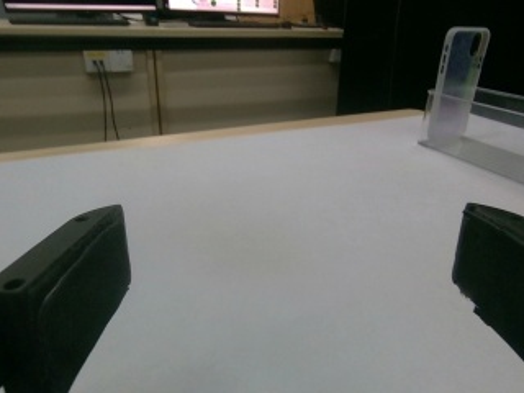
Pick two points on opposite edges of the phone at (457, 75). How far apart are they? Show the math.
Physical span ≈ 14.6 cm
Opposite edges: (441, 142), (469, 28)
Span in the image = √((469 − 441)² + (142 − 28)²) = 117 px
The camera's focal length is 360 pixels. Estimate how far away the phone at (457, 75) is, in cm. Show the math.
Distance from the camera = focal length × physical span / span in the image = 360 × 14.6 / 117 = 44.9 cm
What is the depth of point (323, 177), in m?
0.39
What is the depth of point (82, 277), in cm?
7.2
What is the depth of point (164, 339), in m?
0.20
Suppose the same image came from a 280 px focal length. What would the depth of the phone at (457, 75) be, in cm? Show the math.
Distance from the camera = focal length × physical span / span in the image = 280 × 14.6 / 117 = 34.9 cm
